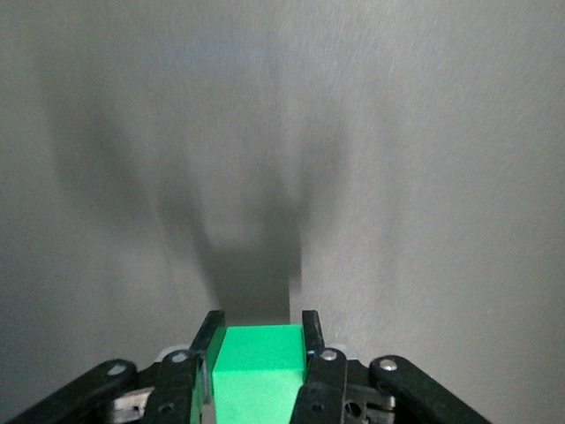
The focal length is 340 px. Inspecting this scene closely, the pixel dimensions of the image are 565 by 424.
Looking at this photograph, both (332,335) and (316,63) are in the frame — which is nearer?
(316,63)

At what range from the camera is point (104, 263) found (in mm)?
178

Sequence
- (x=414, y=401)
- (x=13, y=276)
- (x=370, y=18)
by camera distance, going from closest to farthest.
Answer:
(x=414, y=401)
(x=370, y=18)
(x=13, y=276)

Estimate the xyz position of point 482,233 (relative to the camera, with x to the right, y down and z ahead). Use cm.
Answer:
(10.3, 0.9, 17.8)

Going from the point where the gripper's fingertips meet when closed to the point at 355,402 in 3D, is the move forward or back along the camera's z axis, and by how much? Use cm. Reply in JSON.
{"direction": "back", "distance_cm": 5.8}

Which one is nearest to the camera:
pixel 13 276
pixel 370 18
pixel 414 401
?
pixel 414 401

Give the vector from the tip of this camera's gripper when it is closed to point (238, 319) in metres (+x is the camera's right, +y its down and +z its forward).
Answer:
(-0.015, -0.005, 0.025)

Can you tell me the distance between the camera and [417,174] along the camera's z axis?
0.168 m

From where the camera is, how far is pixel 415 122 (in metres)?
0.162

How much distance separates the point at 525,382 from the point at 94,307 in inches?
9.92

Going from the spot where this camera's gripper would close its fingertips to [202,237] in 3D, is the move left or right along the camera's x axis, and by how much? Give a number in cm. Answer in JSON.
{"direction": "left", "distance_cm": 3.2}

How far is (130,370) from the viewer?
0.358ft

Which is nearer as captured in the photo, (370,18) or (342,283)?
(370,18)

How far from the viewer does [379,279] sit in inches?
7.29

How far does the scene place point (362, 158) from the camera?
16.6 cm

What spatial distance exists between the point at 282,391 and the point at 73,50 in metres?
0.171

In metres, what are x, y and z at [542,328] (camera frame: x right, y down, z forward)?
(0.145, 0.063, 0.191)

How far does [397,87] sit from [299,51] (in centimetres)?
4.8

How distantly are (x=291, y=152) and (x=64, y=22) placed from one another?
116 millimetres

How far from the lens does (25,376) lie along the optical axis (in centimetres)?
19.4

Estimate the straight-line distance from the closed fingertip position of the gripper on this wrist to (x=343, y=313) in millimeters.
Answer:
51

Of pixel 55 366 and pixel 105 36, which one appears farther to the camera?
pixel 55 366

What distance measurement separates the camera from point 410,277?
18.5 centimetres

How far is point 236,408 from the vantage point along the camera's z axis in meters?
0.130

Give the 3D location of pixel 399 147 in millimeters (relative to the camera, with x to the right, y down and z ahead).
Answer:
(55, -33, 165)

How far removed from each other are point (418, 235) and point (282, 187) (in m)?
0.075

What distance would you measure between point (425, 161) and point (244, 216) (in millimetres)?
94
